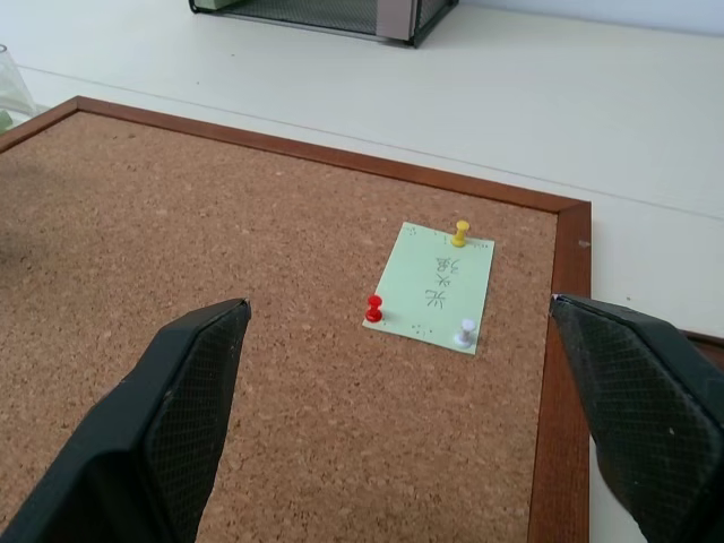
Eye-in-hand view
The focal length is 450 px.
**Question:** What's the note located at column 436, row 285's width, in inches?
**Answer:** roughly 2.0in

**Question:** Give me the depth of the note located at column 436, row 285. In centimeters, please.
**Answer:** roughly 21.6cm

